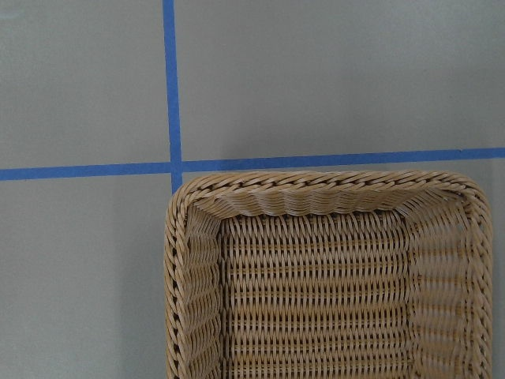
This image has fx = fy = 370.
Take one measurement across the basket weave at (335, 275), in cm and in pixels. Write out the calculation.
Actual span: about 24.6 cm
Edges: (165, 275), (490, 275)
Apparent span = 490 - 165 = 325 px
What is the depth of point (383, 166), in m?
0.344
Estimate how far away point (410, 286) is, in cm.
32.7
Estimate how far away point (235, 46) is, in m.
0.338
